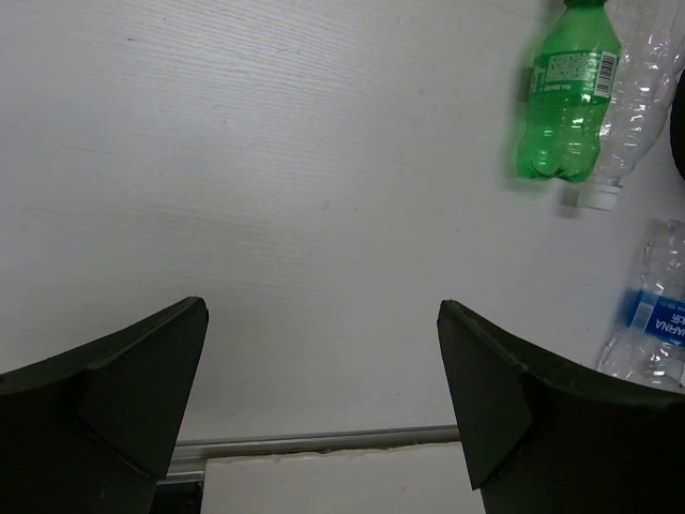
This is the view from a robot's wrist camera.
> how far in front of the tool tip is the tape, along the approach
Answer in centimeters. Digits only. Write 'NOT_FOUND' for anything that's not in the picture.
NOT_FOUND
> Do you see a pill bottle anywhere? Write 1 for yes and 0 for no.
0
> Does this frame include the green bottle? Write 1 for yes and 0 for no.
1
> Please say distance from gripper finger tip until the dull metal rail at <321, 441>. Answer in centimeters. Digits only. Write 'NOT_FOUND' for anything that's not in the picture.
27.2
